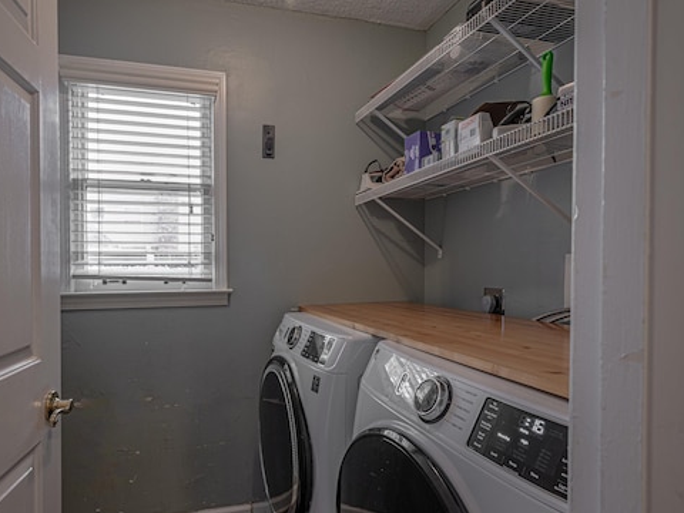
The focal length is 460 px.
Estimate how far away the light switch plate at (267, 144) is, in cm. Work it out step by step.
Endpoints: (268, 124), (268, 159)
Actual size ≈ 16.4 cm
Size in pixels = 159 - 124 = 35 px
Depth = focal length · actual size / size in pixels = 460 · 16.4 / 35 = 215.5 cm
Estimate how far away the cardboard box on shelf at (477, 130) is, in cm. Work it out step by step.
Endpoints: (457, 138), (492, 123)
Actual size ≈ 12.2 cm
Size in pixels = √((492 - 457)² + (138 - 123)²) = 38 px
Depth = focal length · actual size / size in pixels = 460 · 12.2 / 38 = 147.7 cm
